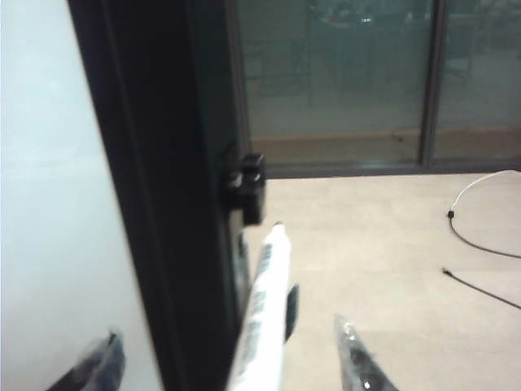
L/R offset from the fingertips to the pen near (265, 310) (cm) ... right 0.8
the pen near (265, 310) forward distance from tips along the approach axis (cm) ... 3.2
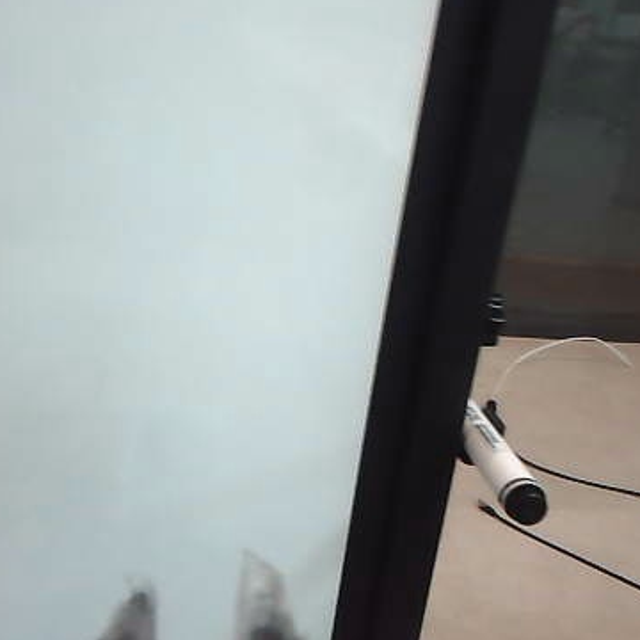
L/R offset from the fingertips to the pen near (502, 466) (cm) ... right 8.8
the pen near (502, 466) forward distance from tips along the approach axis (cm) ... 15.6
